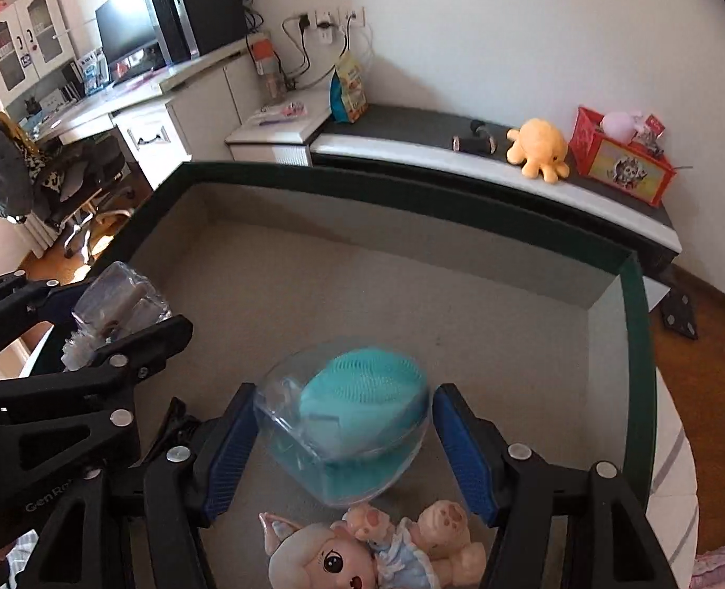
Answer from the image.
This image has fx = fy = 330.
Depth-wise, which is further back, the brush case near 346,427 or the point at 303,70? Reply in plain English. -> The point at 303,70 is farther.
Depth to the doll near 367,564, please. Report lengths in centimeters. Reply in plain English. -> Estimated at 7.7 centimeters.
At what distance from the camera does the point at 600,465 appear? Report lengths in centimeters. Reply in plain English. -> Its depth is about 6.2 centimeters.
